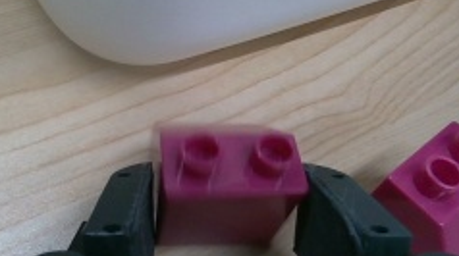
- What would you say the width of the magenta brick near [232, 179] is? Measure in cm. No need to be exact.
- 3 cm, roughly.
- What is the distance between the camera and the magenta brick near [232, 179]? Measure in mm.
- Somewhere near 85 mm.
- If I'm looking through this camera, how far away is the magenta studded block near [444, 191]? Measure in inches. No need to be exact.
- 4 in or so.
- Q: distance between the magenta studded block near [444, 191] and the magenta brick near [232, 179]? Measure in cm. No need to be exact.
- It's about 5 cm.
